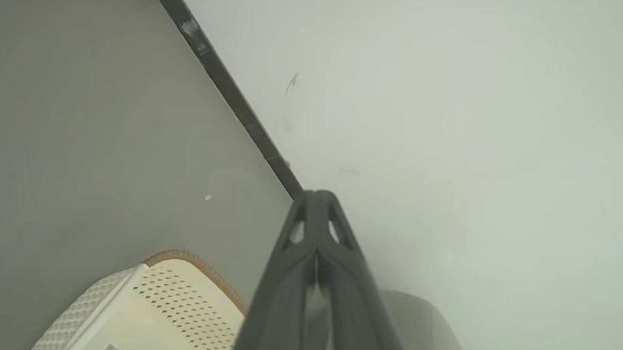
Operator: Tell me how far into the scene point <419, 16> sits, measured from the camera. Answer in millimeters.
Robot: 583mm
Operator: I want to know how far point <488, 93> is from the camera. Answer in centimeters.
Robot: 63.9cm
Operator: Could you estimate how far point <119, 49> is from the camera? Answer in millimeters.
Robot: 573mm
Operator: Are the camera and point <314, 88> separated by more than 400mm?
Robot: Yes
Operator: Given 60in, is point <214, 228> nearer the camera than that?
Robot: Yes
